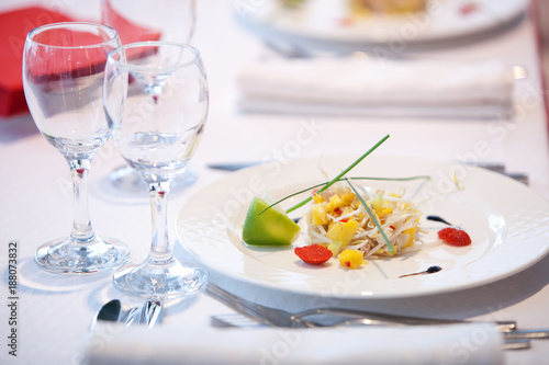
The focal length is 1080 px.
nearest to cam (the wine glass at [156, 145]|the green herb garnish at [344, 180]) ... The wine glass.
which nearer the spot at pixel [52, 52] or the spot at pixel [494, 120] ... The spot at pixel [52, 52].
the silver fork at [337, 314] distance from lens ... 734mm.
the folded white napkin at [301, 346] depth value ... 673mm.
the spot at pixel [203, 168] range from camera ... 1038mm.
